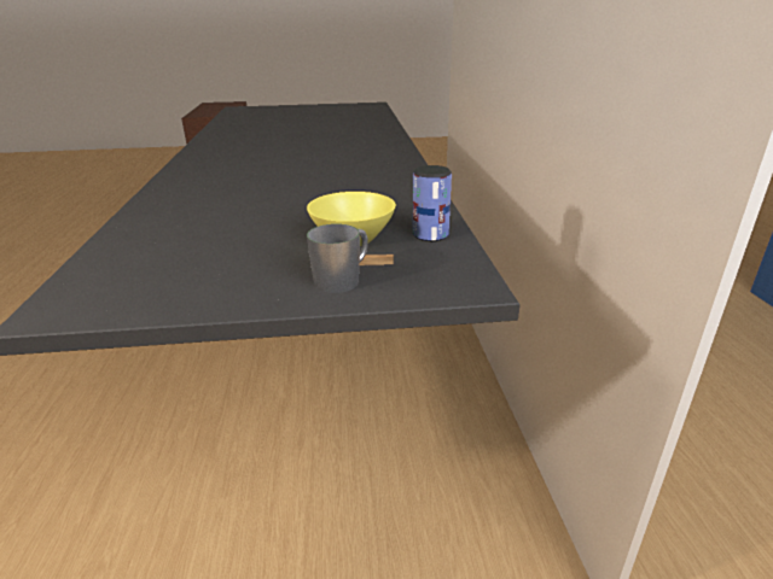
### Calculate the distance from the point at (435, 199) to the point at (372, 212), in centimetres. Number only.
13.5

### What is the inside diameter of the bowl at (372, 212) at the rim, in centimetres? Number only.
14.7

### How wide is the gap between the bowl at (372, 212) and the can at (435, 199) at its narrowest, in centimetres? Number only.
3.2

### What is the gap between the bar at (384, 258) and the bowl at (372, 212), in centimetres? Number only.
4.2

